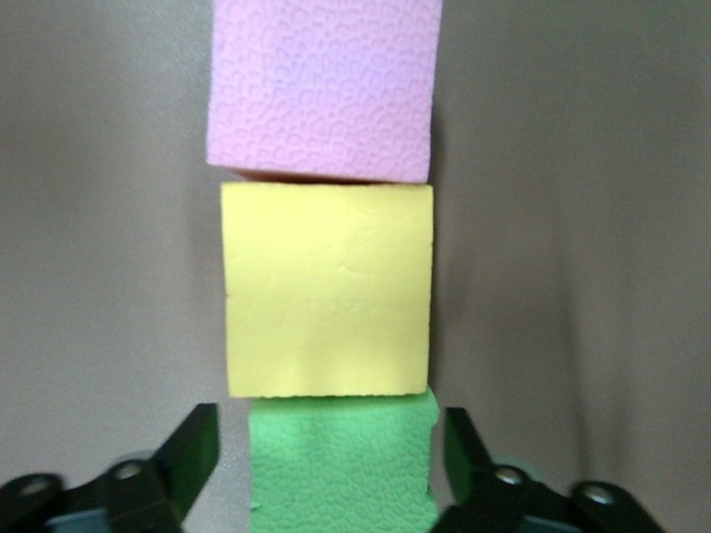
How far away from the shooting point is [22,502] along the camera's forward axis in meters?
0.10

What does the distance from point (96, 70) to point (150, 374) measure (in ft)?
0.40

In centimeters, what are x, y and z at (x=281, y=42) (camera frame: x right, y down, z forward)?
(-2.0, -5.8, 10.9)

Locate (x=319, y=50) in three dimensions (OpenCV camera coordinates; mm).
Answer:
(-10, -57, 110)

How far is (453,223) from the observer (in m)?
0.18

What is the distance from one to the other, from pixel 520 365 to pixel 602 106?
4.58 inches

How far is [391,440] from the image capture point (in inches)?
5.07

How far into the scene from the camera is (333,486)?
129 mm

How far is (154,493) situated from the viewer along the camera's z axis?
0.328ft

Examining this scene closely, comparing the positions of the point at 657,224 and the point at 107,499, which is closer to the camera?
the point at 107,499

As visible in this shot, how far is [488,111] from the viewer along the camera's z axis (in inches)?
6.94

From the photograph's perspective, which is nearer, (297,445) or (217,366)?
(297,445)

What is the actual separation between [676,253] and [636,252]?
0.75 inches

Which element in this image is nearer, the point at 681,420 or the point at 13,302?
the point at 13,302

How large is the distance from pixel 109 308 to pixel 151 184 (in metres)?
0.05

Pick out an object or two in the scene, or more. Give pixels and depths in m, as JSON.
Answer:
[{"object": "green block", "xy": [339, 468], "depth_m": 0.129}]

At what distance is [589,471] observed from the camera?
201 millimetres

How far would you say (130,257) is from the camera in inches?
6.79
